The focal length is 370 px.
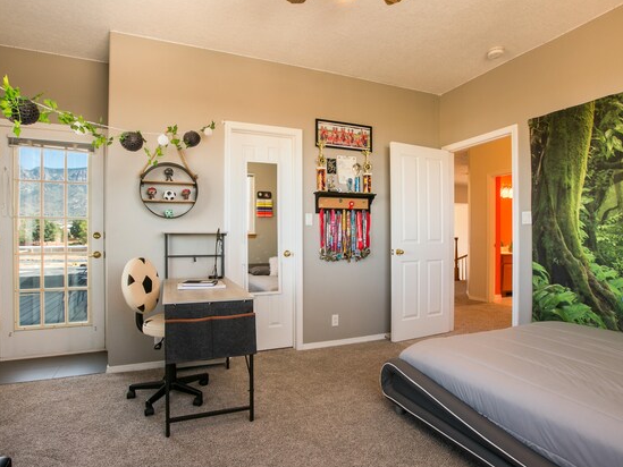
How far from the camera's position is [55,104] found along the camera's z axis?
211 cm

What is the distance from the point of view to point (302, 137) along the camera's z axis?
11.9ft

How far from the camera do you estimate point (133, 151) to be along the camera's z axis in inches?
115

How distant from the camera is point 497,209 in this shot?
6.21 m

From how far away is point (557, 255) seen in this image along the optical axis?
304cm

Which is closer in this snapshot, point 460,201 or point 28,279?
point 28,279

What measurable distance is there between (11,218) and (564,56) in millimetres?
4937

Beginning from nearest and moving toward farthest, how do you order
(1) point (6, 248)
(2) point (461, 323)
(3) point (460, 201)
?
(1) point (6, 248), (2) point (461, 323), (3) point (460, 201)

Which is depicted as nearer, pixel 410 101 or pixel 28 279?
pixel 28 279

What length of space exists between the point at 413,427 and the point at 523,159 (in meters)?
2.57

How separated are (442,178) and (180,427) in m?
3.52

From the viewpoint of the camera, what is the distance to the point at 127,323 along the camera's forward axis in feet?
9.86

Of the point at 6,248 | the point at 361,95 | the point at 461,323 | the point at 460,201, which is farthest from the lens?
the point at 460,201

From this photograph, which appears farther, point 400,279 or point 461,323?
point 461,323

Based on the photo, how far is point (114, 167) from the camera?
2.99 meters

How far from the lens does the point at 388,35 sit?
3.08 metres

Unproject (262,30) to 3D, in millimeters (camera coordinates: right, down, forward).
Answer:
(-401, -1666, 2997)

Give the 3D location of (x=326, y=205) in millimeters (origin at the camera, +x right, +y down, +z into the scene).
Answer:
(145, -276, 3644)

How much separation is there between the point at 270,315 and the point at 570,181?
282cm

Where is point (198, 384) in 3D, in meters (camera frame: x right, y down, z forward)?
(-0.86, 1.15, 2.74)

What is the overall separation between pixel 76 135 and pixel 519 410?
3.93m

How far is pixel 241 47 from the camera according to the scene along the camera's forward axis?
3.27m

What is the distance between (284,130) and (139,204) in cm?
149
